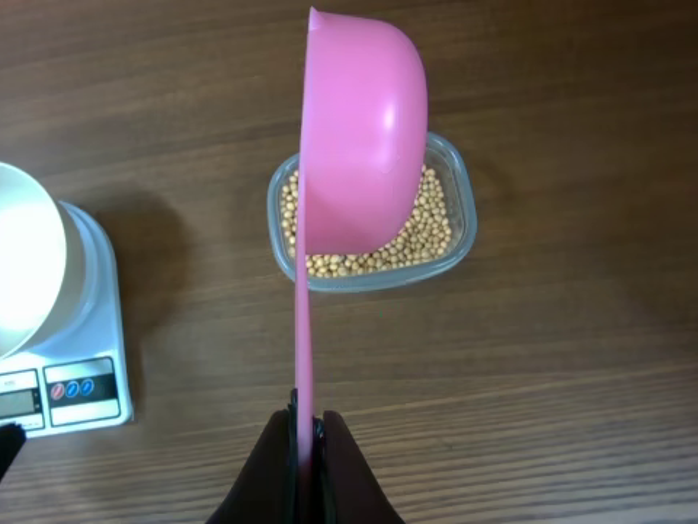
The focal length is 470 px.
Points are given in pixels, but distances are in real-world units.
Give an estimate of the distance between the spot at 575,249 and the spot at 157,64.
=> Approximately 17.7 inches.
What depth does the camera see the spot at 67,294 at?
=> Approximately 13.8 inches.
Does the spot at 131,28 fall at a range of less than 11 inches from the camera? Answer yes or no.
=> No.
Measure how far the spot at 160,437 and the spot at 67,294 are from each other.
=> Approximately 6.1 inches.
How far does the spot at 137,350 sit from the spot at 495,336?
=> Approximately 12.9 inches.
